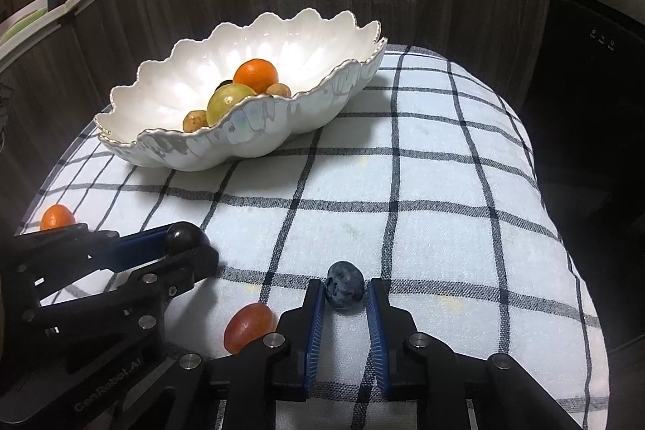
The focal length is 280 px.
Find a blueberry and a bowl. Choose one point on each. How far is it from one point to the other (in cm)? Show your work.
Blueberry: at (345, 281), depth: about 11.7 cm
Bowl: at (324, 60), depth: about 28.1 cm
Gap in the image plane: about 20.1 cm
Depth gap = 28.1 - 11.7 = 16.4 cm
Straight-line distance = sqrt(gap in the image plane^2 + depth gap^2) = sqrt(20.1^2 + 16.4^2) = 25.9 cm
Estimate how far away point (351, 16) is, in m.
0.252
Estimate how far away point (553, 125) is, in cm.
45.4
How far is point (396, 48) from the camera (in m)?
0.333
